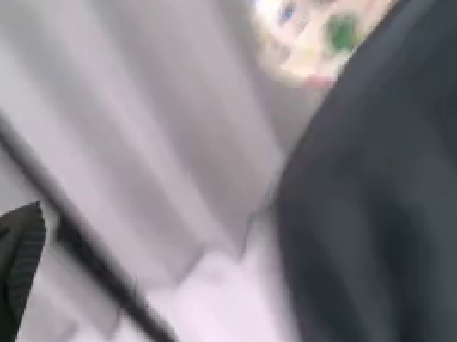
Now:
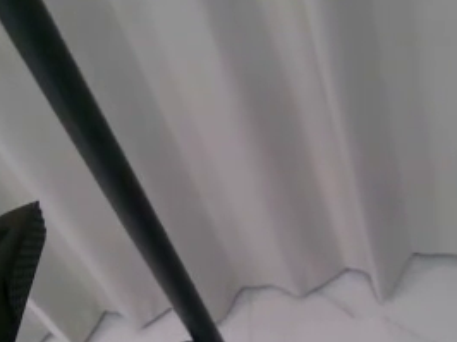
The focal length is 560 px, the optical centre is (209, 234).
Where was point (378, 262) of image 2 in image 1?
[225, 229]
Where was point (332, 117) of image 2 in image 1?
[144, 118]
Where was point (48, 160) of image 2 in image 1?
out of view
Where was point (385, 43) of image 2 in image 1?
[163, 51]
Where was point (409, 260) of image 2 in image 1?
[250, 223]
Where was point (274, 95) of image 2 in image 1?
[92, 114]
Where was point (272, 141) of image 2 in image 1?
[104, 153]
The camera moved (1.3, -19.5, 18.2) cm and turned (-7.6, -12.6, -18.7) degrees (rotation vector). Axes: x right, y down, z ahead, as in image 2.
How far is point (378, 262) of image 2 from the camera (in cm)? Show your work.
Match in image 1: (225, 229)
Lens distortion: small
Without the rotation = (225, 229) rotated by (7.6, 12.6, 18.7) degrees = (363, 180)
Shift in y = 180 - 262 = -82 px
Pixels from centre = 180 - 234 = -54 px
Depth = (focal length · move down - pixels from centre · move ahead) / shift = (560 · (-19.5) - (-54) · 18.2) / (-82) = (-10920 - (-982.8)) / (-82) = -9937.2 / (-82) = 121.2 cm
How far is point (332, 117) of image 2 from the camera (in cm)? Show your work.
Match in image 1: (144, 118)
Lens distortion: small
Without the rotation = (144, 118) rotated by (7.6, 12.6, 18.7) degrees = (321, 43)
Shift in y = 43 - 117 = -74 px
Pixels from centre = 43 - 234 = -191 px
Depth = (focal length · move down - pixels from centre · move ahead) / shift = (560 · (-19.5) - (-191) · 18.2) / (-74) = (-10920 - (-3476.2)) / (-74) = -7443.8 / (-74) = 100.6 cm
